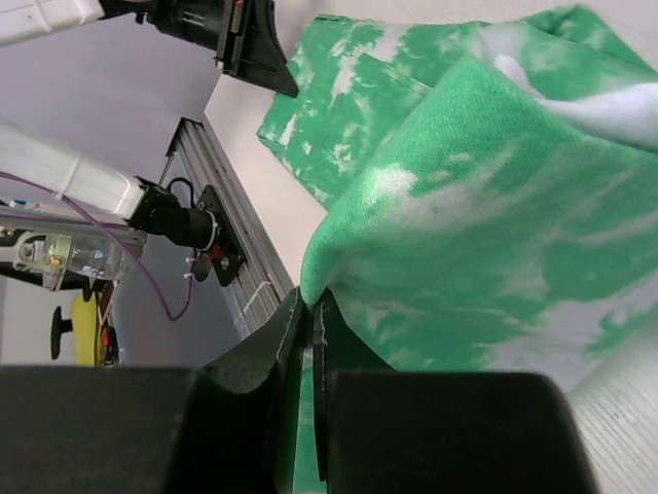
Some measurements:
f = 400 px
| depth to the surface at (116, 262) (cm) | 98.7 |
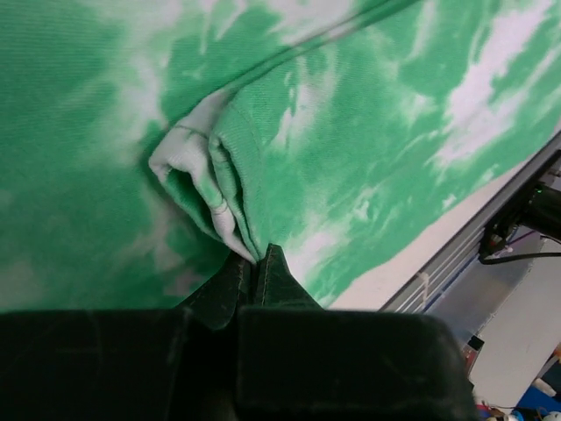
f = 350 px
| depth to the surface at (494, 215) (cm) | 44.3 |
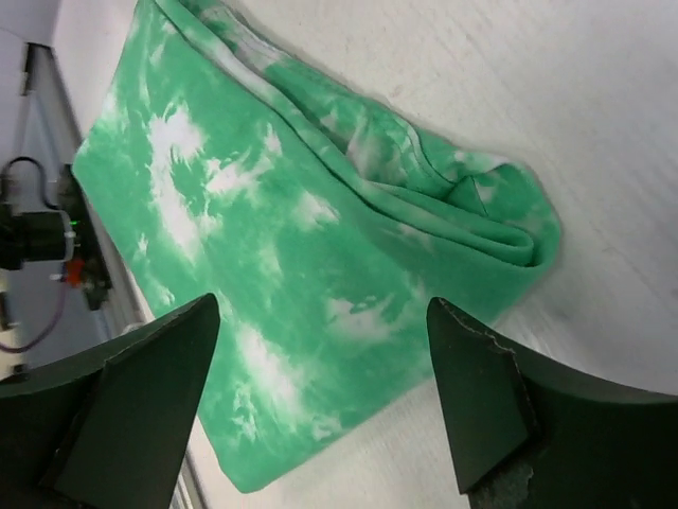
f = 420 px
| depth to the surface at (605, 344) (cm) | 16.4 |
